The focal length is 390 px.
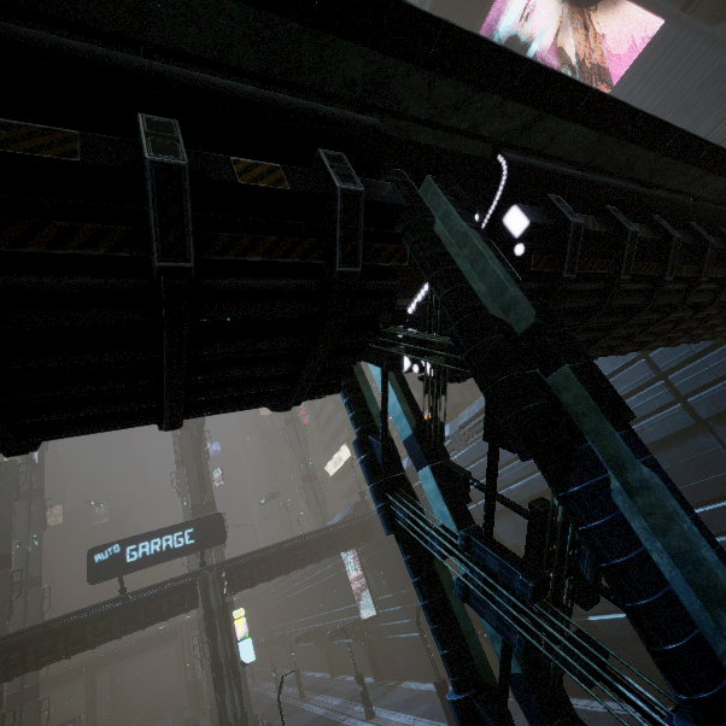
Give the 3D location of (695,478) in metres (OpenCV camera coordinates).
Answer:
(11.44, 3.97, 13.61)

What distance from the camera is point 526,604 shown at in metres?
3.46

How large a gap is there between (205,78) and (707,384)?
53.3ft

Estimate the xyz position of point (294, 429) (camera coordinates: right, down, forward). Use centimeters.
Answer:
(-1031, 1005, 5787)

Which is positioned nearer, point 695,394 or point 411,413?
point 411,413

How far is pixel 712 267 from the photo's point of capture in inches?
279

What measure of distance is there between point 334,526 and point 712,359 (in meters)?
27.5

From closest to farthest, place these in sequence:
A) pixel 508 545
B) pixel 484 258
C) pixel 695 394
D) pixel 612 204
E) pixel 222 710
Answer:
1. pixel 484 258
2. pixel 612 204
3. pixel 695 394
4. pixel 508 545
5. pixel 222 710

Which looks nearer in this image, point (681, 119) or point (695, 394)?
point (695, 394)

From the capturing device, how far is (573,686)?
1844 cm

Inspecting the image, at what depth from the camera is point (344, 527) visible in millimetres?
31499

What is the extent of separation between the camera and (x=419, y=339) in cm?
420

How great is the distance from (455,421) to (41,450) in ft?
156

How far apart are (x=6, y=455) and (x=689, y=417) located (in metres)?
17.5

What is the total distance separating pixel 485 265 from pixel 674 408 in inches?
536

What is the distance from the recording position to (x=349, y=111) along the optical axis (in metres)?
4.00

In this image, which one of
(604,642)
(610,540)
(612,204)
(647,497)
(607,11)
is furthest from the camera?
(607,11)

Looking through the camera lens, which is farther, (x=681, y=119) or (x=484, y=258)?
(x=681, y=119)

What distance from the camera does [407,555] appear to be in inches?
190

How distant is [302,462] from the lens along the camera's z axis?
55218mm

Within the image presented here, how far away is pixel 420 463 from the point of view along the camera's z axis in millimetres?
5725

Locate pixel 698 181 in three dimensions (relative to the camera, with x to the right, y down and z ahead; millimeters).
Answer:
(6601, -3573, 7678)

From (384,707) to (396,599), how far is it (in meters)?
6.44
